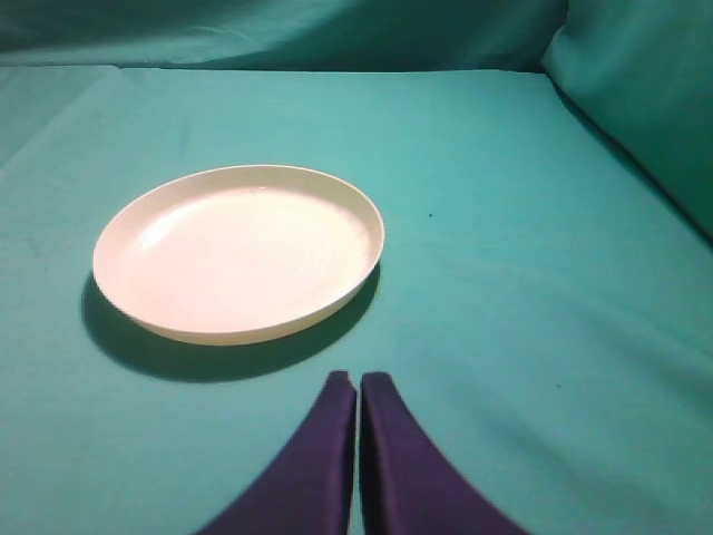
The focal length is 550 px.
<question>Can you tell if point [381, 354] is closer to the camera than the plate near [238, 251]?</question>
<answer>yep</answer>
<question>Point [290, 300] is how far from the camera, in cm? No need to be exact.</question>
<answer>I'd say 34 cm.</answer>
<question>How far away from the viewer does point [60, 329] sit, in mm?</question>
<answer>Around 322 mm.</answer>
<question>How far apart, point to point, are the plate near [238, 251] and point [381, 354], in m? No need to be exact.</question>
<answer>Somewhere around 0.13 m.</answer>
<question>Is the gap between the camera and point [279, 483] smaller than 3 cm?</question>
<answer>nope</answer>
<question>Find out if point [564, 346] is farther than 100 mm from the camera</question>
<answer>yep</answer>
